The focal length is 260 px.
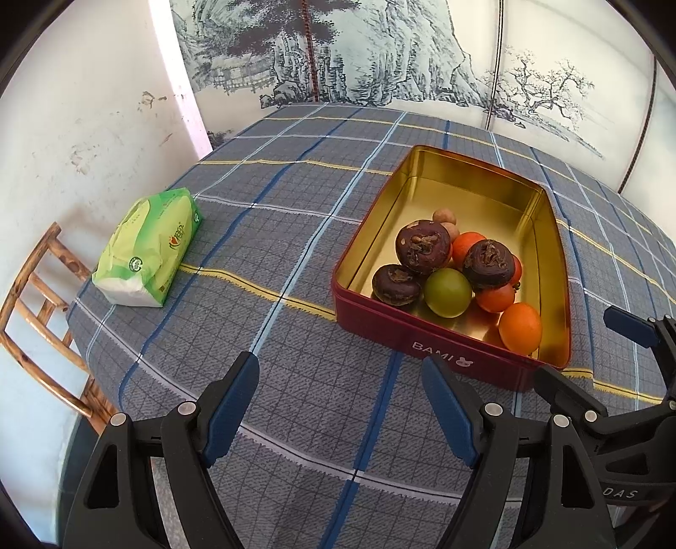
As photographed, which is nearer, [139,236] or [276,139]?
[139,236]

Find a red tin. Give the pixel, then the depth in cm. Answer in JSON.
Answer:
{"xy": [427, 338], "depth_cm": 15.1}

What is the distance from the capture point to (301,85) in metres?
0.591

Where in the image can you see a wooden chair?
(42, 304)

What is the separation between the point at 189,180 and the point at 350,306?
38.6 cm

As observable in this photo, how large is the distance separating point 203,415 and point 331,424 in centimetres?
11.0

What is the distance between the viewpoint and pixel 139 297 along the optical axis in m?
0.201

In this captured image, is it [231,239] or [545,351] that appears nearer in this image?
[545,351]

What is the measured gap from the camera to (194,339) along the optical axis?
0.193 m

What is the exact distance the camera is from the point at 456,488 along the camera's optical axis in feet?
0.394

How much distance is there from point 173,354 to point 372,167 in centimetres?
33.0

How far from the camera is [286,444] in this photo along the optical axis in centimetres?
14.8

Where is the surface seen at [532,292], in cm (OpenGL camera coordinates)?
(18.9, -0.6, -20.2)

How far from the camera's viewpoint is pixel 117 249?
190mm

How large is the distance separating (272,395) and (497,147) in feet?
1.812

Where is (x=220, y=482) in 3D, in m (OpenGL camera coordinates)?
(-0.083, -0.137, -0.128)

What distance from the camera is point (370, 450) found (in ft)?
0.473

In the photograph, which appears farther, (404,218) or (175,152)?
(175,152)

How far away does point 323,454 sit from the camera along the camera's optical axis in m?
0.143
